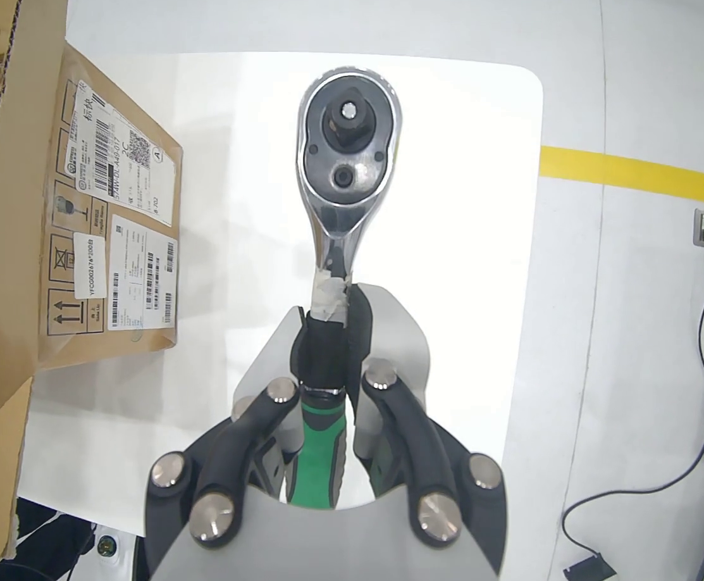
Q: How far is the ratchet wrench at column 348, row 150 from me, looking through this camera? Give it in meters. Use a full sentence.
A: Measured from the camera, the ratchet wrench at column 348, row 150 is 0.099 meters away.
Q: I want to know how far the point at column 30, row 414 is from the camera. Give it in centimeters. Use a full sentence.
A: Seen from the camera, the point at column 30, row 414 lies at a depth of 34.8 centimeters.
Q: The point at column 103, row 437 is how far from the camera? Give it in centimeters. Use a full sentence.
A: Measured from the camera, the point at column 103, row 437 is 34.2 centimeters away.
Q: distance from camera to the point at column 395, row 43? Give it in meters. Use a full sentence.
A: The z-distance from the camera to the point at column 395, row 43 is 1.023 meters.
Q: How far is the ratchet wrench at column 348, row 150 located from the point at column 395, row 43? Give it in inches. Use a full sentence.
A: A straight line from the ratchet wrench at column 348, row 150 to the point at column 395, row 43 would be 48.4 inches long.
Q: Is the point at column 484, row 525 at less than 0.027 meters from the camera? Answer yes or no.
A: no
